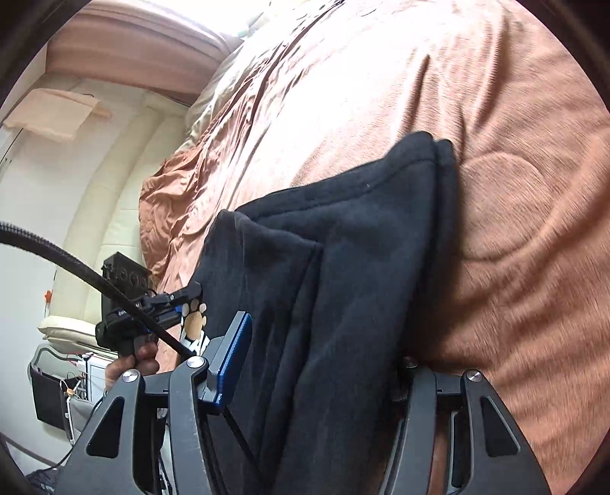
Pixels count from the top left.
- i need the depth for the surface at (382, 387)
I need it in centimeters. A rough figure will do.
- 7 cm
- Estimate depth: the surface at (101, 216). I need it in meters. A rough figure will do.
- 1.00 m
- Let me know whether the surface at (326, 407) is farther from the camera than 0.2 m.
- No
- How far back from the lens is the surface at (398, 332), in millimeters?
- 73 mm
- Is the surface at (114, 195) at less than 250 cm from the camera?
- Yes
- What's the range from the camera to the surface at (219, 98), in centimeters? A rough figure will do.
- 67 cm
